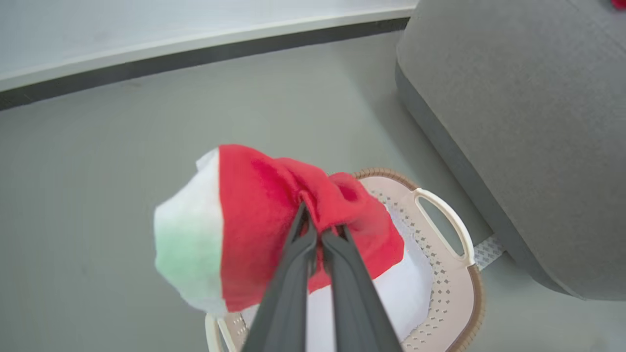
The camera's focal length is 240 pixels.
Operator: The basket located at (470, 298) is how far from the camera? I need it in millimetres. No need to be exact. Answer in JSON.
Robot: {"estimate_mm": 285}
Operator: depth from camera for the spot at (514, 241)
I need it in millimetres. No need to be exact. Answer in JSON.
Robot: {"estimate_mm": 400}
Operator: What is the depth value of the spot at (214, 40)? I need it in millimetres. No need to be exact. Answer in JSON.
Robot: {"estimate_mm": 507}
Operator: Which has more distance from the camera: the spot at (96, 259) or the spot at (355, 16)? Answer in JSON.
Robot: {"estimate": "spot at (355, 16)"}
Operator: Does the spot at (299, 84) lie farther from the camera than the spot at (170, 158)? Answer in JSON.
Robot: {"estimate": true}
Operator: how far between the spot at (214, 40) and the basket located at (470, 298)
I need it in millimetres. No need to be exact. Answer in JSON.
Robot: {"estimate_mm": 649}
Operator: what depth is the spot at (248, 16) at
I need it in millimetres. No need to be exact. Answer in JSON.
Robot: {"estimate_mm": 505}
